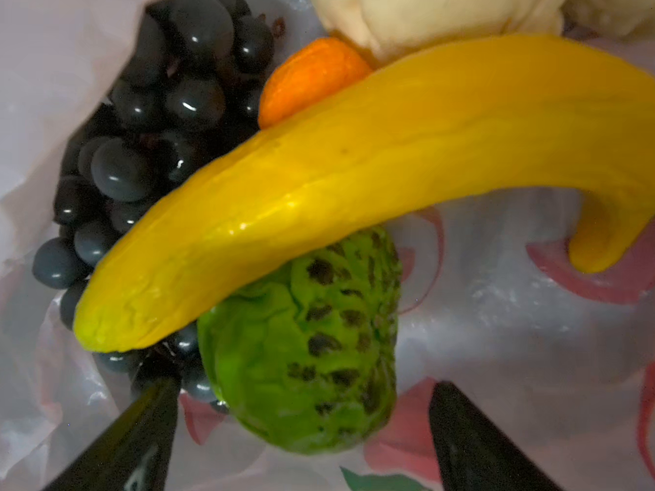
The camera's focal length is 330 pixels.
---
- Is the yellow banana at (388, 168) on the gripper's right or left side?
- Right
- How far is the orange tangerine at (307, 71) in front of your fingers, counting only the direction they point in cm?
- 3.8cm
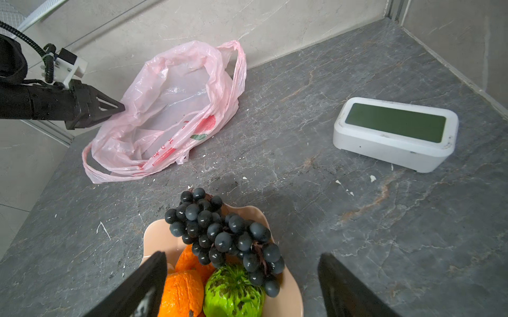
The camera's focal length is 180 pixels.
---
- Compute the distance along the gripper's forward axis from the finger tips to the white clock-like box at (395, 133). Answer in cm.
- 16.8cm
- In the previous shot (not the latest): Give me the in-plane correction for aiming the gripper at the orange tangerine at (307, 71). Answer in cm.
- Right by 0.2cm, up by 7.8cm
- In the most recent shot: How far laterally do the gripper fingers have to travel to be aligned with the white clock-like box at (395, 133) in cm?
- Right by 21.2cm
